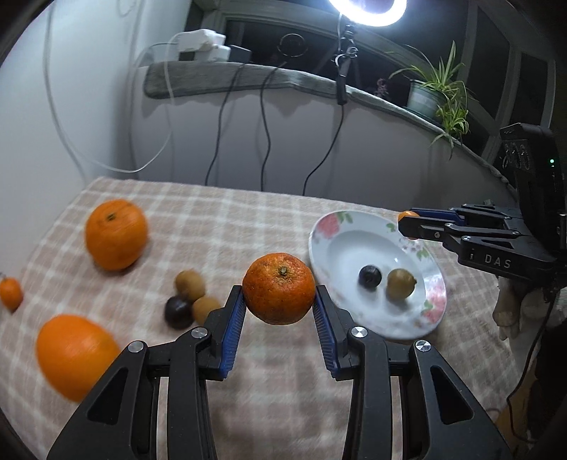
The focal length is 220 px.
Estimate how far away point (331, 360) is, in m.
0.068
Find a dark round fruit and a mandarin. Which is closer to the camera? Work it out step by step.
Dark round fruit: pixel (369, 277), depth: about 20.7 cm
Mandarin: pixel (279, 287), depth: about 9.8 cm
Compare the depths: 9.8 < 20.7
Answer: mandarin
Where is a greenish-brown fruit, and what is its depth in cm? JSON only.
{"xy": [400, 284], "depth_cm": 19.4}
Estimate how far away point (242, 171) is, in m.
0.489
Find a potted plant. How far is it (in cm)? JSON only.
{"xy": [431, 94], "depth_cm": 39.8}
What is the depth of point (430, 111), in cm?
42.7
